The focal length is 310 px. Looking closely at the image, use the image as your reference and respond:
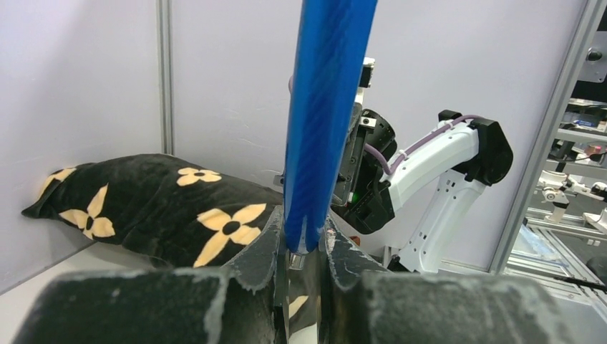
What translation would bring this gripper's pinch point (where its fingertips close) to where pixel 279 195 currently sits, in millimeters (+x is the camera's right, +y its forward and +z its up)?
(-65, 573, -33)

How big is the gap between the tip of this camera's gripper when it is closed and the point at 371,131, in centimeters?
19.5

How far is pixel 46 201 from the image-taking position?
2.136 feet

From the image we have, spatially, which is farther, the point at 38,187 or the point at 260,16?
the point at 260,16

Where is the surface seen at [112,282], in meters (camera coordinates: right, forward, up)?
(-0.022, 0.035, -0.012)

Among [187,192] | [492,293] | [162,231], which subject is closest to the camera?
[492,293]

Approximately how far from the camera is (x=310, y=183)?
8.9 centimetres

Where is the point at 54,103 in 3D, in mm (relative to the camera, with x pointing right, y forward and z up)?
(-539, 651, 148)

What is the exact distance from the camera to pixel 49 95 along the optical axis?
0.64 metres

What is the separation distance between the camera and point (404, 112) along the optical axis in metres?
0.79

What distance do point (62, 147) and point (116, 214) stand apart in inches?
8.27

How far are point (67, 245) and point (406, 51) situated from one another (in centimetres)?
93.9

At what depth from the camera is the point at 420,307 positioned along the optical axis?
0.108ft

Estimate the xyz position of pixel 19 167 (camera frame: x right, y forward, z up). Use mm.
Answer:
(-575, 611, 12)

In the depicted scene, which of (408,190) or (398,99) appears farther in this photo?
(398,99)

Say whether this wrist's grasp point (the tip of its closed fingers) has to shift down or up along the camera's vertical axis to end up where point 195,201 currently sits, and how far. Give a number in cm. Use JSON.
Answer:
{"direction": "down", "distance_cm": 3.9}

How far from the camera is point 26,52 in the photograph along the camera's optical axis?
23.02 inches

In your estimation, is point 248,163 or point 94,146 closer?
point 94,146

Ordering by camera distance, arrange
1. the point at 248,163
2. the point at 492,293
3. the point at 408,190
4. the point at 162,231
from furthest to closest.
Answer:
the point at 248,163, the point at 162,231, the point at 408,190, the point at 492,293

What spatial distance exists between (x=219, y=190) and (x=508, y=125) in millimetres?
692

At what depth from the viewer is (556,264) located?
918mm

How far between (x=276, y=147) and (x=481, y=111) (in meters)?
0.54

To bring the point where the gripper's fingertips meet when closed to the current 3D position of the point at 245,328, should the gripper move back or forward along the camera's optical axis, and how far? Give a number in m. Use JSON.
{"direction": "back", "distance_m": 0.097}

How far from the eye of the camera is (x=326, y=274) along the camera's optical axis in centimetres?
7.8

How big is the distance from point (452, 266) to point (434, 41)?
0.59 meters

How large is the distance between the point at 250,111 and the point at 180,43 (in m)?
0.28

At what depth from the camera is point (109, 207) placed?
0.65 m
